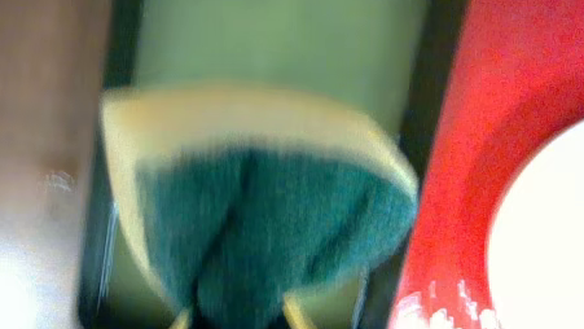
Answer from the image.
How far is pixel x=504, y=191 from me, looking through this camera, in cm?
29.9 centimeters.
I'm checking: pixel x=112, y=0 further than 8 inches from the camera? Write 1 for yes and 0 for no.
1
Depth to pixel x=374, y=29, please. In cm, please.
27.1 centimeters.
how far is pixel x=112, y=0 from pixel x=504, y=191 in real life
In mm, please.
286 millimeters.
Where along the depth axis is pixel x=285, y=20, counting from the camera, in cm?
26.3 centimeters.
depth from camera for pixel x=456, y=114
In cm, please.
28.6 centimeters.
